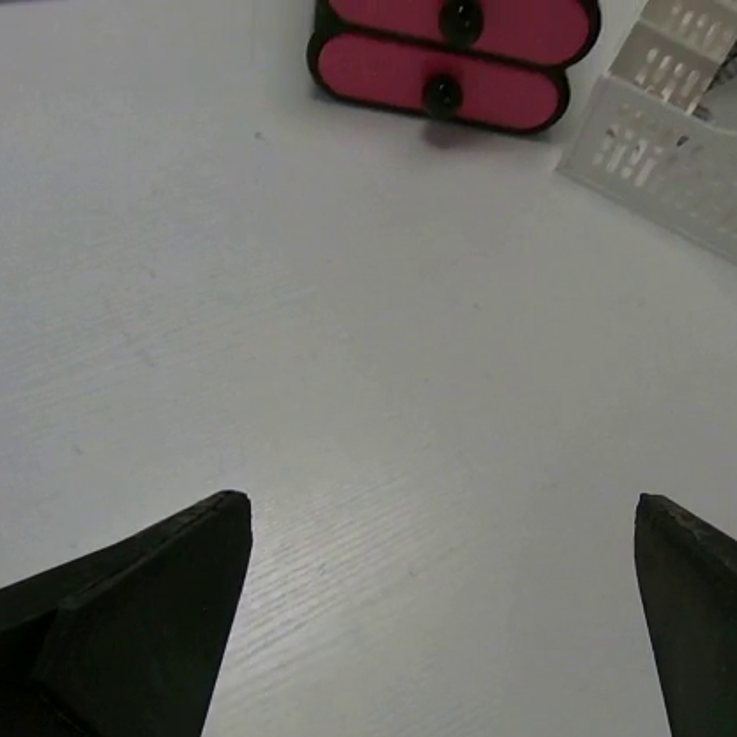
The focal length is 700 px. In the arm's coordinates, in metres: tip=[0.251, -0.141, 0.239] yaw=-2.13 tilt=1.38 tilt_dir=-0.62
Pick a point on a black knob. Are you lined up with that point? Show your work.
Black knob: at (444, 89)
Going straight down, the gripper lands at: (337, 672)
Offset right in the picture ≈ 0.037 m
Offset up in the picture ≈ 0.397 m
Picture right, in the arm's axes = (cos(yaw), sin(yaw)) = (cos(-2.13), sin(-2.13)) = (-0.531, -0.848)
Picture up, in the arm's axes = (-sin(yaw), cos(yaw)) = (0.848, -0.531)
Move = offset right × picture right + offset up × picture up = 0.037 × (-0.531, -0.848) + 0.397 × (0.848, -0.531) = (0.317, -0.242) m
Goal = tip + move = (0.251, -0.141) + (0.317, -0.242) = (0.568, -0.383) m
Distance to move = √(0.317² + (-0.242)²) = 0.399 m
Lined up (within 0.02 m)? 0.399 ≥ 0.02, so no
